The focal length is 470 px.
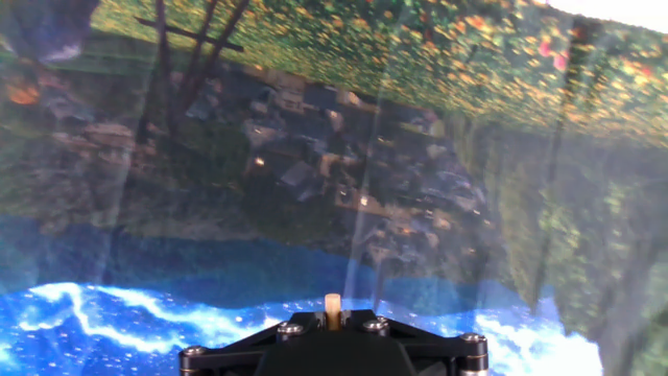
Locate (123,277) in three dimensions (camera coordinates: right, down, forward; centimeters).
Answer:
(-21.9, 9.8, 42.3)

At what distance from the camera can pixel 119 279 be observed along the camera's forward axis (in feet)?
1.38

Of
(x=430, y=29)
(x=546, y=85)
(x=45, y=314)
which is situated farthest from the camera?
(x=546, y=85)

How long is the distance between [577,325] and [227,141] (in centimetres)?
47.3

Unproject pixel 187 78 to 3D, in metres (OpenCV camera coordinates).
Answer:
(-0.165, -0.103, 0.452)

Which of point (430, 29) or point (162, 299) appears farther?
point (430, 29)

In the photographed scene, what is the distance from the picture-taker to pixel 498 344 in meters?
0.51

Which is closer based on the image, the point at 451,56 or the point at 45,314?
the point at 45,314

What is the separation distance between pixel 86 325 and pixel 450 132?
1.439 ft

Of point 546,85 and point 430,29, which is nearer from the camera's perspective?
point 430,29

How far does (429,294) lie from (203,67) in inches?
13.82

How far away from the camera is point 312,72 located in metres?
0.48

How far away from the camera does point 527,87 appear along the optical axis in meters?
0.55

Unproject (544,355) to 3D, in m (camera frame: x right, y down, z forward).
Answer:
(0.238, 0.214, 0.517)

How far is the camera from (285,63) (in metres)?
0.48

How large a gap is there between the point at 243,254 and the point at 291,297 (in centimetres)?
6.8

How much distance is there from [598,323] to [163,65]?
59.3cm

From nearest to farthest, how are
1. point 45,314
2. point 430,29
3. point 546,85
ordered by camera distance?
point 45,314
point 430,29
point 546,85

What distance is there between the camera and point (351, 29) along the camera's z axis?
1.633 ft

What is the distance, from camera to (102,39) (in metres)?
0.44

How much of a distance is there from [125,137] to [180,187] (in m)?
0.07

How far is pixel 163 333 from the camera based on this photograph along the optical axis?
1.394ft

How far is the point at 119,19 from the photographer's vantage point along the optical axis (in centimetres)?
44.3
